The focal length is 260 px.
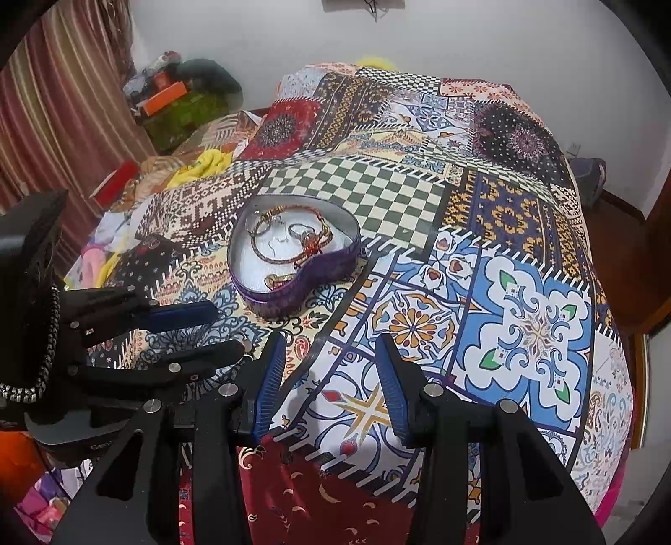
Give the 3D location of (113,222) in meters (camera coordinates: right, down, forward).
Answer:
(-0.739, -0.188, 0.652)

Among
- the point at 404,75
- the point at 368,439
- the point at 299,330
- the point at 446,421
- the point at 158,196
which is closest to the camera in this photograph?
the point at 446,421

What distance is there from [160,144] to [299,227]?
184.7cm

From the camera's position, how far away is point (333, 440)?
4.57 inches

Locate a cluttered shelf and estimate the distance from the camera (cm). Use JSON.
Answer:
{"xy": [176, 96], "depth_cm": 105.4}

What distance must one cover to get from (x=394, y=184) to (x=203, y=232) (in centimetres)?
22.5

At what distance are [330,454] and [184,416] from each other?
80mm

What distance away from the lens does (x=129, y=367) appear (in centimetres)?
18.1

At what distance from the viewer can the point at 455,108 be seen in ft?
1.63

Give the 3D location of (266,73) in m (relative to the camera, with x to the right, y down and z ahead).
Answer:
(-0.375, -1.271, 1.212)

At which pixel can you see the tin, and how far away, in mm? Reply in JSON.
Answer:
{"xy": [285, 297], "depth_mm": 170}

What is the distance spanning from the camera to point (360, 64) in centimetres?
104.3

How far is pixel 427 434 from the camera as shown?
0.06 meters

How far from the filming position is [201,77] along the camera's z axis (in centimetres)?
110.4

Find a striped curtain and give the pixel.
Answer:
[55,117]

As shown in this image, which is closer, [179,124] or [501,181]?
[501,181]

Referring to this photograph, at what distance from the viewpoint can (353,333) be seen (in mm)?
166

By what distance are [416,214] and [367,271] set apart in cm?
7.5

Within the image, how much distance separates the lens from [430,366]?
0.457 ft

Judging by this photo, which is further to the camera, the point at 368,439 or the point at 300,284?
the point at 300,284
